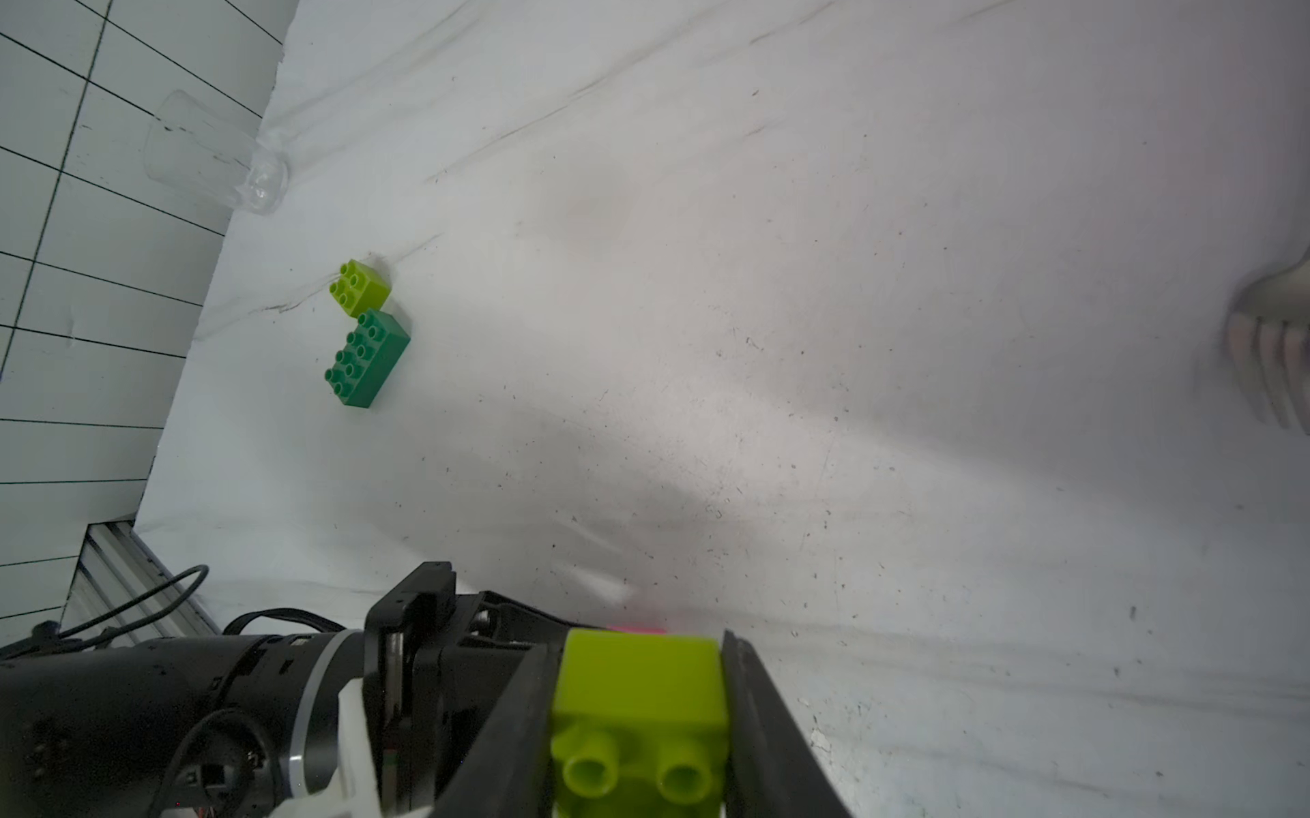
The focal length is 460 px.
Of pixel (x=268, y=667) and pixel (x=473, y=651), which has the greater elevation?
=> pixel (x=268, y=667)
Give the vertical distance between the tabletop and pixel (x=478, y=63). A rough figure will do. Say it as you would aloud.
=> zero inches
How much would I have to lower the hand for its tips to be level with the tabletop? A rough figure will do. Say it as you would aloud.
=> six inches
